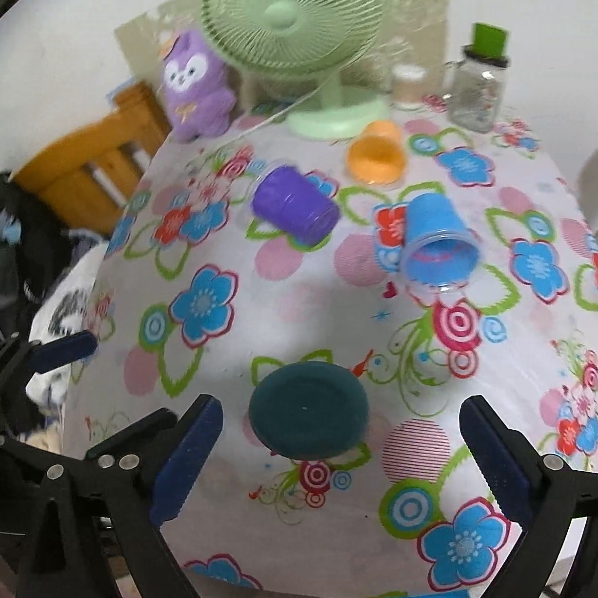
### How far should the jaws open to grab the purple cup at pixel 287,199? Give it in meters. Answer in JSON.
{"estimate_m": 0.057}

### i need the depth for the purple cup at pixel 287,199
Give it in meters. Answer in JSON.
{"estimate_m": 0.275}

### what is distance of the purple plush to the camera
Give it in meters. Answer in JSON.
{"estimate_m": 0.369}

